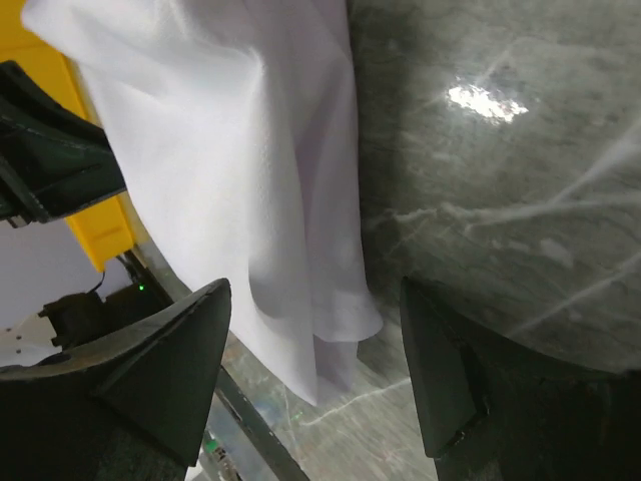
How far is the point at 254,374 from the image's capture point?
385mm

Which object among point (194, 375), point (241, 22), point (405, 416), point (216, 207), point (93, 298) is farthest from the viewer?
point (93, 298)

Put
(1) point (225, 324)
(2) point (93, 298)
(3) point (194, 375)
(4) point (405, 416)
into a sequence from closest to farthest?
(3) point (194, 375) → (1) point (225, 324) → (4) point (405, 416) → (2) point (93, 298)

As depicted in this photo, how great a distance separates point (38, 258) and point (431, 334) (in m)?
0.903

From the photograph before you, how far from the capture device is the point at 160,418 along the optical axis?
88 millimetres

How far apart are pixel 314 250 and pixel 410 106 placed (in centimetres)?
5.4

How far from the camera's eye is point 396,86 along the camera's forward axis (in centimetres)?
11.4

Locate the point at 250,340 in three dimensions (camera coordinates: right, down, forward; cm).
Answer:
(-3.1, 4.1, 16.0)

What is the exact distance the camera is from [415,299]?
0.125 metres

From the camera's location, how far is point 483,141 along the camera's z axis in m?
0.101

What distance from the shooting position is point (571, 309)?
10.3 cm

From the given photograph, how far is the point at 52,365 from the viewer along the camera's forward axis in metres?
0.072

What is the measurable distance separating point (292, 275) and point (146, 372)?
2.09 inches

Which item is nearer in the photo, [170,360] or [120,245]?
[170,360]

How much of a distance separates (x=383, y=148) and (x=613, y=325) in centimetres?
8.0

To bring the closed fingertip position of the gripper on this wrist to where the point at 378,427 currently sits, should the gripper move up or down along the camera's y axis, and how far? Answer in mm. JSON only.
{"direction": "down", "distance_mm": 89}

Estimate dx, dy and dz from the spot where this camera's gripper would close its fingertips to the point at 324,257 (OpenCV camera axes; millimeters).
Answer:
(4, -12, -13)

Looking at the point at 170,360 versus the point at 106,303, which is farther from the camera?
the point at 106,303

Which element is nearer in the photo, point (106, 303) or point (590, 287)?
point (590, 287)

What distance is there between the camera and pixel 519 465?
0.062 m

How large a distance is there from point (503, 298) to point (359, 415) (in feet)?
0.500

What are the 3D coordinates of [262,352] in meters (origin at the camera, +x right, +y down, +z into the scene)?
(-0.026, 0.044, 0.154)

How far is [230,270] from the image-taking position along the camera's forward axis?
0.166m

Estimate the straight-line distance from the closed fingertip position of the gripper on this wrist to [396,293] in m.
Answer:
0.033

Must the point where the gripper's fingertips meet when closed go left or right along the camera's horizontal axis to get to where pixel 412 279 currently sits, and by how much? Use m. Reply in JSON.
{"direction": "right", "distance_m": 0.036}

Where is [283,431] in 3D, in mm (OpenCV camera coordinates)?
(-45, 194, 396)
